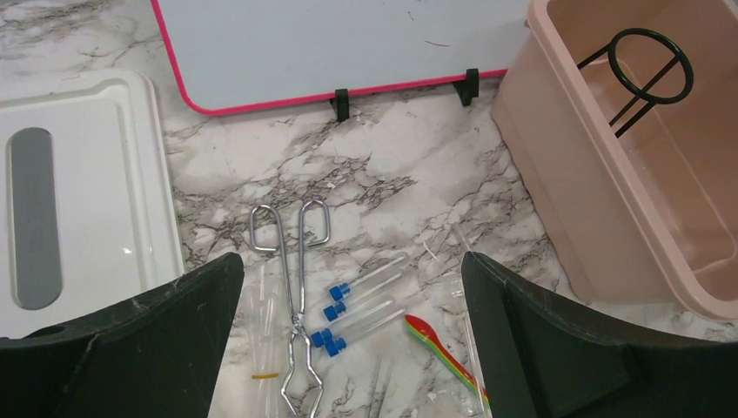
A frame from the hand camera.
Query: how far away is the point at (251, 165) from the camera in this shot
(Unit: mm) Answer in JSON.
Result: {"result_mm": 384}
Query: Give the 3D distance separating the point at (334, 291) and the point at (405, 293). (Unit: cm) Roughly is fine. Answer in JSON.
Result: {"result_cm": 7}
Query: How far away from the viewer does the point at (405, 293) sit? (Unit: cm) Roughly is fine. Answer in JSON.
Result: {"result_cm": 36}
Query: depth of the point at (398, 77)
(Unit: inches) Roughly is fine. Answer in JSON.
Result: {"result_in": 16}
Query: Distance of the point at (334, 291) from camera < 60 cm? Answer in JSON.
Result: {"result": true}
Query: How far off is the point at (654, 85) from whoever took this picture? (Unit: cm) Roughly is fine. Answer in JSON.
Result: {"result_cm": 42}
